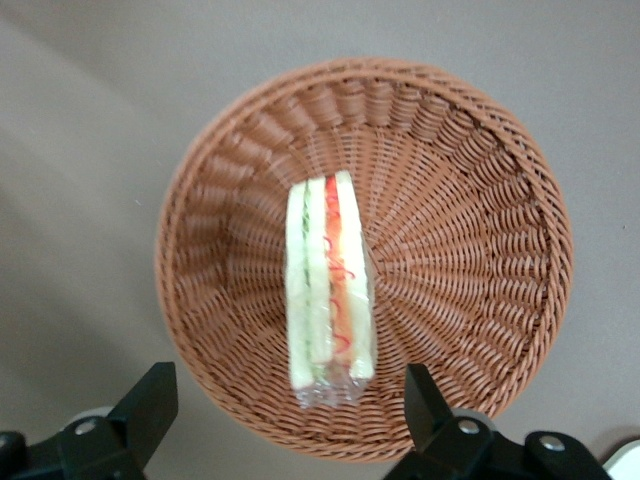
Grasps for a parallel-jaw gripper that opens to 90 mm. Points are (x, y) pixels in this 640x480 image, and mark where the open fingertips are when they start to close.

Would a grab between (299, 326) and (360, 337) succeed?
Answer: No

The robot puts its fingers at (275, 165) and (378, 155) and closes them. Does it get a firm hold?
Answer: No

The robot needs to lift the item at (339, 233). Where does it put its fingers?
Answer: [[269, 286], [386, 272]]

